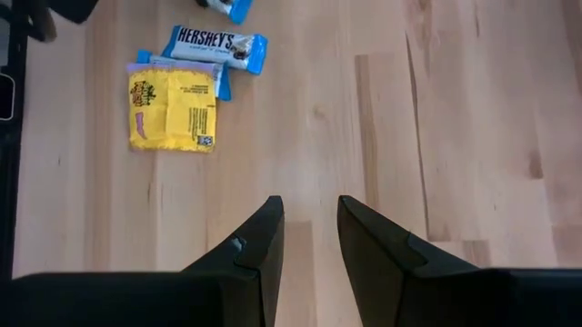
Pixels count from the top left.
Query: How far are the tips of the gripper jaws from the light blue-white candy packet at x=216, y=69 in millimeters?
Result: About 186 millimetres straight-line.
Query: How would the gripper need to translate, in its own coordinates, for its tips to touch the yellow candy packet at x=173, y=100 in millimeters?
Result: To get to the yellow candy packet at x=173, y=100: 110 millimetres left, 16 millimetres up and 158 millimetres forward.
